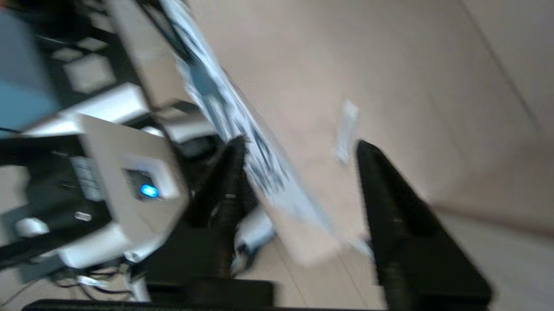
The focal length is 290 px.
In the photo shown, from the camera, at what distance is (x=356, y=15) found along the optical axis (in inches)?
15.25

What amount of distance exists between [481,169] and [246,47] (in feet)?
1.12

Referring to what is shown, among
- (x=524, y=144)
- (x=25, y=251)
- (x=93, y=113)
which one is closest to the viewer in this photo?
(x=25, y=251)

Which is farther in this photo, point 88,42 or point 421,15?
point 88,42

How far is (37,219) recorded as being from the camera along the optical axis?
0.800 ft

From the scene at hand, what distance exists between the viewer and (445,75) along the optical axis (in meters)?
0.37

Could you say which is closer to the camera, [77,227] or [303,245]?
[77,227]

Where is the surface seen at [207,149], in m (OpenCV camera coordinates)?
(-0.247, -0.020, 0.999)

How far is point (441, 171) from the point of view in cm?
35.1

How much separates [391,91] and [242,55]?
8.12 inches

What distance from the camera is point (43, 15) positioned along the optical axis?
45.5 centimetres

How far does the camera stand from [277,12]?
39.6 cm

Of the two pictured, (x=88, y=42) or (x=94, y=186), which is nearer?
(x=94, y=186)

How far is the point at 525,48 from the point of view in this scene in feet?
1.01

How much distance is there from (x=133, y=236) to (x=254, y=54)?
0.886 ft

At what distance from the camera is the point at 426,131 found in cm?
36.1

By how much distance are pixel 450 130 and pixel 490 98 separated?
0.219 ft

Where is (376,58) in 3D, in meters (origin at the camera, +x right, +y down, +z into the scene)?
(0.133, -0.131, 0.379)

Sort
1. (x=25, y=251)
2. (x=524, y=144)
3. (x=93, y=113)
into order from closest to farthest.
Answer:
(x=25, y=251) < (x=524, y=144) < (x=93, y=113)

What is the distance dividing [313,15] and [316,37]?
0.03 m

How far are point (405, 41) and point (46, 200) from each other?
1.452ft

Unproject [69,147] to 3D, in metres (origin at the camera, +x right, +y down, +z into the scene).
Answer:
(-0.196, -0.008, 0.265)

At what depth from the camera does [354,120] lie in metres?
0.37
